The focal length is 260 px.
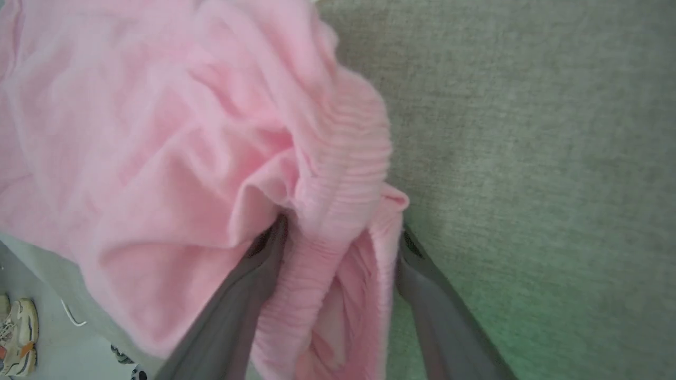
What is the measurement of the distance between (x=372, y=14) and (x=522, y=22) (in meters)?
0.048

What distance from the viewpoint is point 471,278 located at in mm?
83

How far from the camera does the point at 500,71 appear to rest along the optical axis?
0.259 ft

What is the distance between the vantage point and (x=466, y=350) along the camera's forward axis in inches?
2.31

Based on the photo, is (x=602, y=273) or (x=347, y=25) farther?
(x=347, y=25)

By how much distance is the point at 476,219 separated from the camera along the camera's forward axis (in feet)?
0.269

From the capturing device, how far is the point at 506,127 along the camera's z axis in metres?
0.079

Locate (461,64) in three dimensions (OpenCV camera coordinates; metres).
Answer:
(0.040, -0.040, 0.082)

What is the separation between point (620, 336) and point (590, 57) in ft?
0.267

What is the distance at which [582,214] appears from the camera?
0.237 ft

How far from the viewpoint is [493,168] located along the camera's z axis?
0.262 ft

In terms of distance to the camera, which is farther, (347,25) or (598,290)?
(347,25)

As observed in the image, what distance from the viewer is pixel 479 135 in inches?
3.19

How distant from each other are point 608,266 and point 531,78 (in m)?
0.059

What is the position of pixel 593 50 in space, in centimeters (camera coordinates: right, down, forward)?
(7.5, -4.0, 7.1)

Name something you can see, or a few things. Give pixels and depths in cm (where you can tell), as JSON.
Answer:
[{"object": "garment", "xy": [159, 131]}, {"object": "desk", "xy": [528, 131], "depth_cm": 7.7}, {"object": "shoe", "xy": [16, 338]}]

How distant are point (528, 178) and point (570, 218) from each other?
16 millimetres
